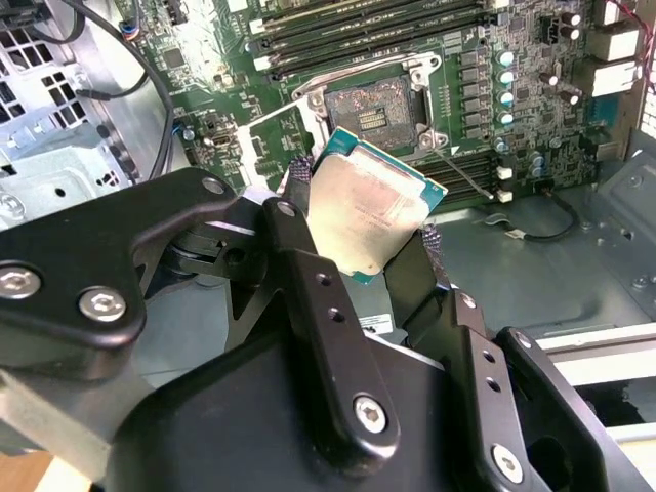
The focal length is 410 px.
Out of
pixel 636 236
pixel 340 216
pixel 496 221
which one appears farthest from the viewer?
pixel 496 221

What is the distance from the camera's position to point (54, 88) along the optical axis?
0.902ft

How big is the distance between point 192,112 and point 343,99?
109 millimetres

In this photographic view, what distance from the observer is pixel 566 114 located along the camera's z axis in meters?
0.28

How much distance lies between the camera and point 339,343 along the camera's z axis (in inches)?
2.85

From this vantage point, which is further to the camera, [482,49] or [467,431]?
[482,49]

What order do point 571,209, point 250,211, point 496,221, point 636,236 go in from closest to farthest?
point 250,211
point 636,236
point 571,209
point 496,221

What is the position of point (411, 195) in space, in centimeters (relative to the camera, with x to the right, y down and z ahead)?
(2.9, -1.7, 13.9)

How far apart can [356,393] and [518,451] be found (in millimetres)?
32

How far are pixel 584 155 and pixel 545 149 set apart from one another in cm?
3.0

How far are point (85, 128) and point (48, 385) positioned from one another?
0.24 metres

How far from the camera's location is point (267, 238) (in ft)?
0.34

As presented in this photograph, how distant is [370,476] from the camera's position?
60 millimetres

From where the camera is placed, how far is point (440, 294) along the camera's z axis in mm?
125

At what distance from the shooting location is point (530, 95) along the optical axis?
10.98 inches

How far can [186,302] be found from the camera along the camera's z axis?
325 mm

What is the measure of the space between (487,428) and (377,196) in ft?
0.28

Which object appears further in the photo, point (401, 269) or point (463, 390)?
point (401, 269)

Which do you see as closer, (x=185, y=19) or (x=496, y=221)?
(x=185, y=19)

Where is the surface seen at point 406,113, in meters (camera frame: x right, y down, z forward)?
(0.056, -0.092, 0.286)

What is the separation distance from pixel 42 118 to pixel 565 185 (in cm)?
37.6

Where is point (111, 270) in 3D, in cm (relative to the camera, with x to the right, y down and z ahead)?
(-3.6, 0.4, 6.8)

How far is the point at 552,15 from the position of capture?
0.25 m
